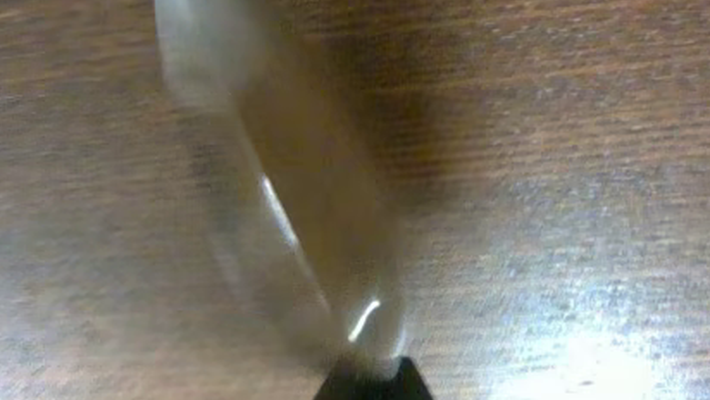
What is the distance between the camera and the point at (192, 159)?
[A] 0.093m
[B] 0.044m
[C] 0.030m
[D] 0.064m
[A]
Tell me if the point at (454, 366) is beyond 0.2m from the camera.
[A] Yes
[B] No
[B]
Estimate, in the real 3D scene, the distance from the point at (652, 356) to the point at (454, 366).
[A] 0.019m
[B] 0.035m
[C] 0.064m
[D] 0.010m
[B]
